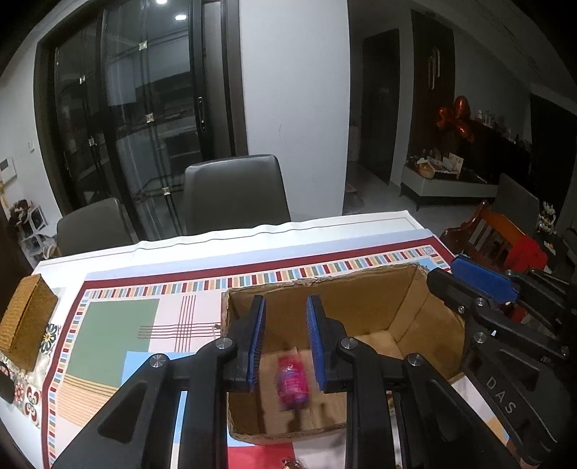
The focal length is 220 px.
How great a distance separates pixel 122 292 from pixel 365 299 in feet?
1.627

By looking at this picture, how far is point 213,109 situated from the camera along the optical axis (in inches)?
41.00

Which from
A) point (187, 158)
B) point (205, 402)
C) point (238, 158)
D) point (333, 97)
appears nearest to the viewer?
point (205, 402)

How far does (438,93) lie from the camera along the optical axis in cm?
153.8

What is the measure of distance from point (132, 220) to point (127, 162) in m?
0.439

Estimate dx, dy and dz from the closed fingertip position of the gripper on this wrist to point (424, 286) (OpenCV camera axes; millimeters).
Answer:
(169, 16, 99)

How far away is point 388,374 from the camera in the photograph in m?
0.064

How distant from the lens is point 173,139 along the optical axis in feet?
3.662

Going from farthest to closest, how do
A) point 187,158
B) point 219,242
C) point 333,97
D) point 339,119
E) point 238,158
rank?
point 187,158
point 339,119
point 333,97
point 238,158
point 219,242

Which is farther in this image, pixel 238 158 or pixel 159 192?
pixel 159 192

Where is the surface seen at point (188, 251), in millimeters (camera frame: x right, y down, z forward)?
(-242, 15, 514)

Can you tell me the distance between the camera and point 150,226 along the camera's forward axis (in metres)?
1.451

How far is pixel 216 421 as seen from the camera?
0.043 meters

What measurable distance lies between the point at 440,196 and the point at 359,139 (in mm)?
1685

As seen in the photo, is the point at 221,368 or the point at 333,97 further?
the point at 333,97

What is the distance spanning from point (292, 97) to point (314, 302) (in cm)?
120.6

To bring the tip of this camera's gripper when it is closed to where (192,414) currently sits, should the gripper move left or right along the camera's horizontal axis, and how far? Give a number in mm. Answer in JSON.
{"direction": "left", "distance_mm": 25}

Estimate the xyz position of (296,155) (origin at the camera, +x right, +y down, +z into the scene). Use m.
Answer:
(0.062, -0.519, 1.211)

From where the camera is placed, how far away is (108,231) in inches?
22.99

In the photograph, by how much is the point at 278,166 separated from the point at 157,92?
37.49 inches

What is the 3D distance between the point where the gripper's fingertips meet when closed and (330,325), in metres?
0.043

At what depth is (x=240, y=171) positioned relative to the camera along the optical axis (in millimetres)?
766

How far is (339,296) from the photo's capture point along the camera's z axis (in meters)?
0.243

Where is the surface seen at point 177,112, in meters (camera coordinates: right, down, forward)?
(-0.637, -0.777, 1.017)

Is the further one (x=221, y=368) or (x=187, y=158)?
(x=187, y=158)

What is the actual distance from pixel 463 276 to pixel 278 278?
1.152ft

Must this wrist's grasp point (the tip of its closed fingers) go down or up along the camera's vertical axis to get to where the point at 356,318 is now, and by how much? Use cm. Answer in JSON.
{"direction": "down", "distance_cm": 6.4}
